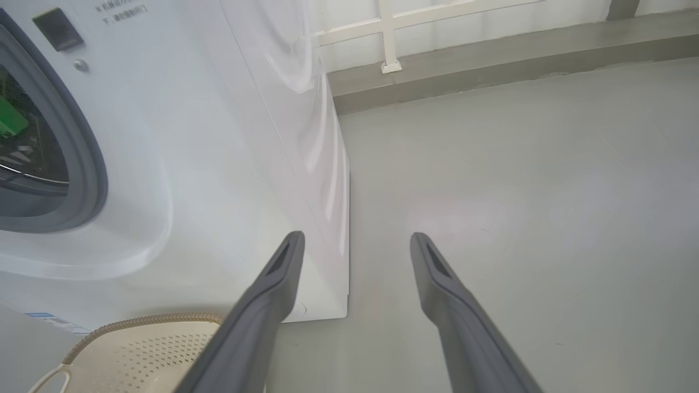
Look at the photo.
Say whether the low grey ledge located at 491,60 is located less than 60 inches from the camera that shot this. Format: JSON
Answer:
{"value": true}
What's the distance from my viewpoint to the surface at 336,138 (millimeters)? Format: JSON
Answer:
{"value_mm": 591}
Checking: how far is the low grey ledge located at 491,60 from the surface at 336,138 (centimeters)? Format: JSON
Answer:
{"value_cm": 71.7}
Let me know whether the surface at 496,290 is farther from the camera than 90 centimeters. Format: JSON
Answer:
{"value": false}
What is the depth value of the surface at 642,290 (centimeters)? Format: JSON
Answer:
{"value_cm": 39.8}
